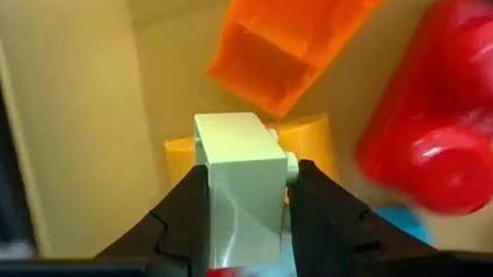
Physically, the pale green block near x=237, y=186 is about four centimetres in length.
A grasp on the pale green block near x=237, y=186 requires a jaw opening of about two centimetres.
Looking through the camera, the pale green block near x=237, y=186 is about nine centimetres away.
